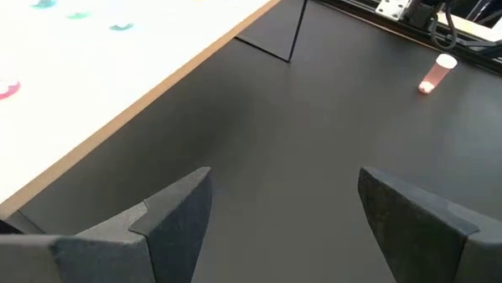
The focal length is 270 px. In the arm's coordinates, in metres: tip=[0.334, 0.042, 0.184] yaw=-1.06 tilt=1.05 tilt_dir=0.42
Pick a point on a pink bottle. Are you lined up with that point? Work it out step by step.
Pink bottle: at (445, 63)
Where the gripper would land if lowered vertically: (238, 280)
Offset right in the picture: about 0.293 m
Offset up in the picture: about 0.290 m
Picture right, in the arm's axes = (cos(yaw), sin(yaw)) = (cos(-1.06), sin(-1.06)) = (0.489, -0.872)
Picture up, in the arm's axes = (-sin(yaw), cos(yaw)) = (0.872, 0.489)
Move = offset right * picture right + offset up * picture up = 0.293 * (0.489, -0.872) + 0.290 * (0.872, 0.489) = (0.396, -0.114) m
Goal = tip + move = (0.334, 0.042) + (0.396, -0.114) = (0.730, -0.072) m
Length of the move = sqrt(0.396^2 + (-0.114)^2) = 0.412 m
Lined up (within 0.02 m)? 0.412 >= 0.02, so no
